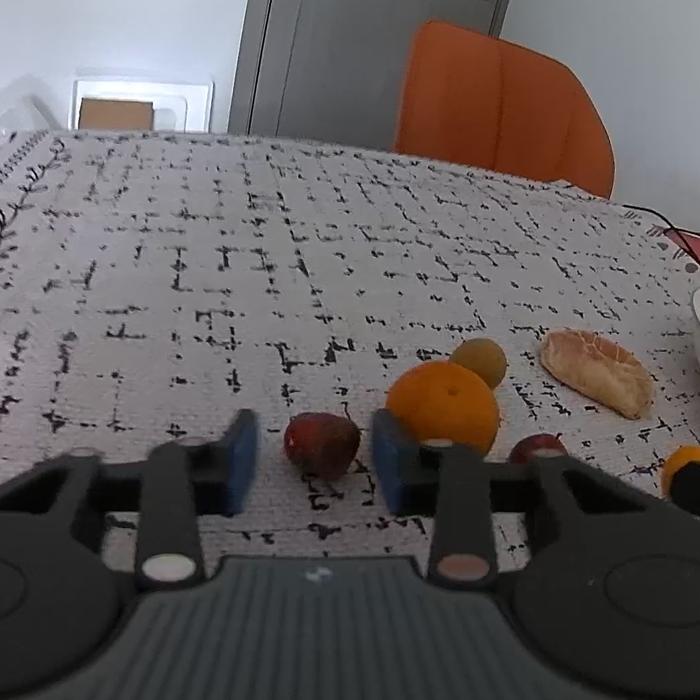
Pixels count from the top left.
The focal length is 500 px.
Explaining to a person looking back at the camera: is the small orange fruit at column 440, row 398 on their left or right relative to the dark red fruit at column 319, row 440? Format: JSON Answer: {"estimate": "left"}
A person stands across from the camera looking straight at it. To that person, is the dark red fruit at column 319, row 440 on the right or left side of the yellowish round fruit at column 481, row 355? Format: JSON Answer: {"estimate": "right"}
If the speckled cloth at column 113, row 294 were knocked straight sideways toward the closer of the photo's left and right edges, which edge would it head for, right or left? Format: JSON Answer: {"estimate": "left"}
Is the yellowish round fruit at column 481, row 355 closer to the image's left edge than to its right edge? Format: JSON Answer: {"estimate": "no"}
